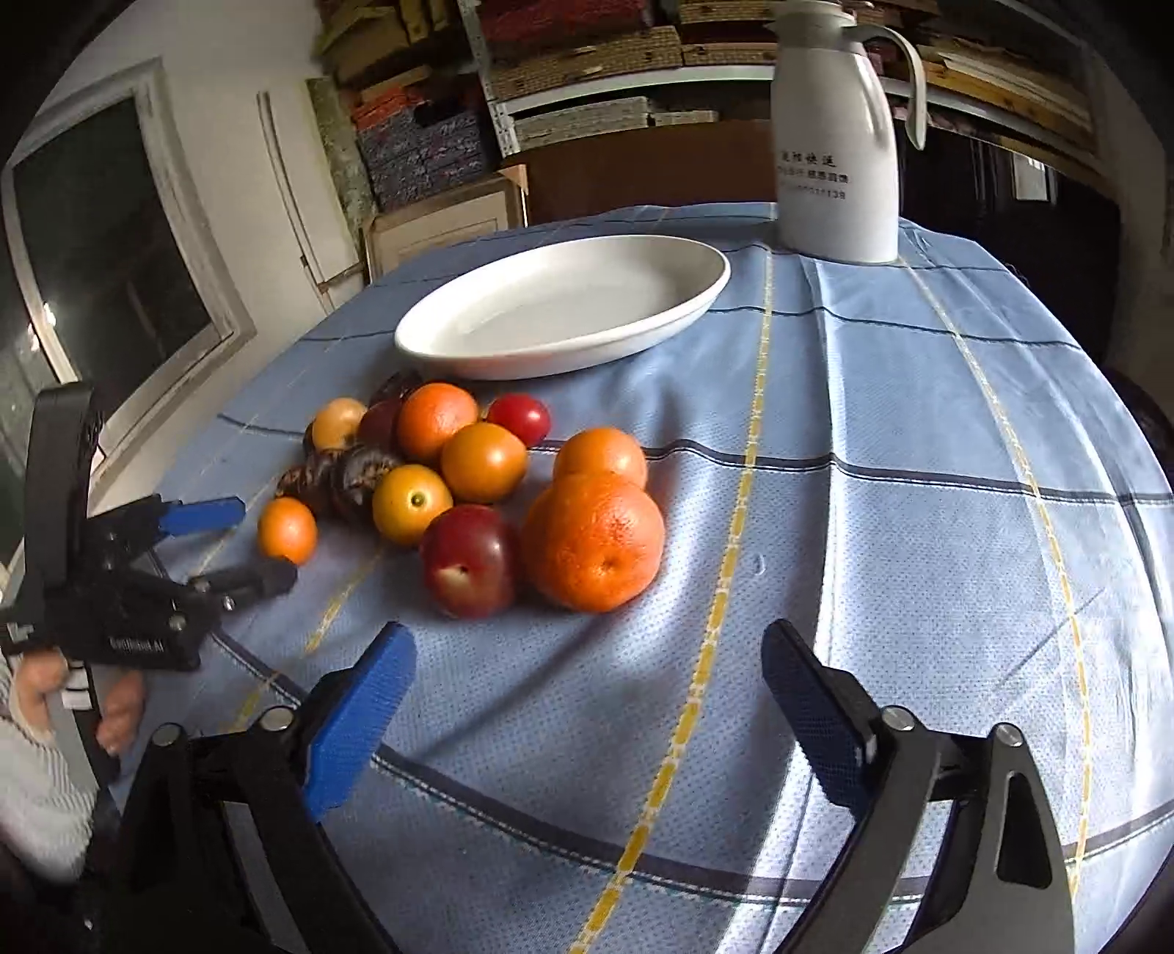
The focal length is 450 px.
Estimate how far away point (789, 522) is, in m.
0.17
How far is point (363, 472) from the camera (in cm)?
20.2
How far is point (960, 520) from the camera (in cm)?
14.3
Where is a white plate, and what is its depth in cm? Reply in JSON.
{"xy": [569, 306], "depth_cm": 35.1}
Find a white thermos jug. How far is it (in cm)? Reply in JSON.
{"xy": [850, 183], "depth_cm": 29.6}
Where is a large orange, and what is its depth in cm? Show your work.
Location: (593, 534)
Opposite edges: (527, 514), (658, 568)
Apparent size = sqrt((658 - 527)^2 + (568 - 514)^2) = 142 px
Physical size ≈ 4.5 cm
Distance from the camera = focal length * physical size / apparent size = 450 * 4.5 / 142 = 14.3 cm
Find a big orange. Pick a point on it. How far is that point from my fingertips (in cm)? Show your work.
Where the fingertips would meet: at (594, 624), depth ≈ 12.9 cm
Big orange: at (601, 448), depth ≈ 17.1 cm
Forward = object depth - fingertip depth = 17.1 - 12.9 = 4.2 cm
Right of the fingertips ≈ 0.3 cm
Down from the fingertips ≈ -5.6 cm
Straight-line distance = sqrt(forward^2 + right^2 + down^2) = sqrt(4.2^2 + 0.3^2 + (-5.6)^2) = 7.0 cm
